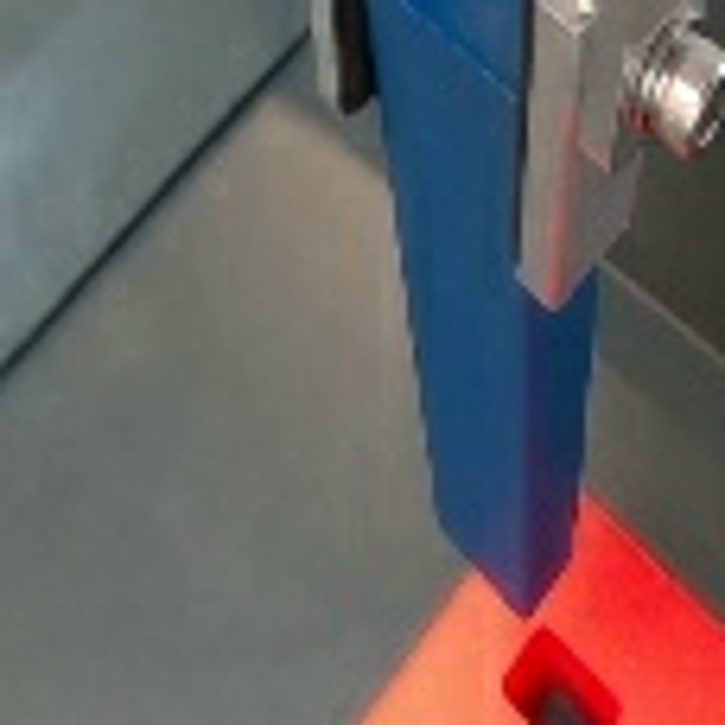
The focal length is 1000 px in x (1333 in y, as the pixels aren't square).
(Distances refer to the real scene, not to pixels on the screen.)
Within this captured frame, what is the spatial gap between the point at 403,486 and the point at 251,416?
7.9cm

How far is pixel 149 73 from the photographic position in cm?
52.9

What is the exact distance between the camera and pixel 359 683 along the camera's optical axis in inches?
15.75

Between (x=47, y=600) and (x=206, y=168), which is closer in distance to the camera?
(x=47, y=600)

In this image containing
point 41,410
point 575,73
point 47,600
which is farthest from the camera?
point 41,410

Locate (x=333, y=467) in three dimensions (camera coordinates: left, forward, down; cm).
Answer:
(1.2, 44.2, 3.5)

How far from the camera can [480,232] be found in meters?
0.149

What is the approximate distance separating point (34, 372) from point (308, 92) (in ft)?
0.587

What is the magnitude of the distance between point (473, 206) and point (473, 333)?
29 mm

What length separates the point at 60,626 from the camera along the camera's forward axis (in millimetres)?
441

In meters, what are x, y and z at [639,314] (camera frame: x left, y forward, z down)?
(-0.124, 0.439, -0.016)

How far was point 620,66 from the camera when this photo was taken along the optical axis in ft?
0.352

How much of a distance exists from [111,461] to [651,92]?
1.297 ft

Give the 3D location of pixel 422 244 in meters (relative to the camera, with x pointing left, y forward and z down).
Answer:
(-0.010, 0.165, -0.015)

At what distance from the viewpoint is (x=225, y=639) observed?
42.1 cm

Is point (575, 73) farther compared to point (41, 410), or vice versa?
point (41, 410)

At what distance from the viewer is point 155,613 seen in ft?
1.420

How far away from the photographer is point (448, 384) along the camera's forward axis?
0.624ft

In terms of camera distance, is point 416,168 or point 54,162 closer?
point 416,168

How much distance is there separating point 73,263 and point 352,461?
0.579 feet

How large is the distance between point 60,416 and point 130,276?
0.065 metres

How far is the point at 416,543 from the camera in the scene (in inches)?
16.49

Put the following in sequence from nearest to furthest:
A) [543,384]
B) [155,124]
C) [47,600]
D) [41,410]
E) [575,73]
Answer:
1. [575,73]
2. [543,384]
3. [47,600]
4. [41,410]
5. [155,124]
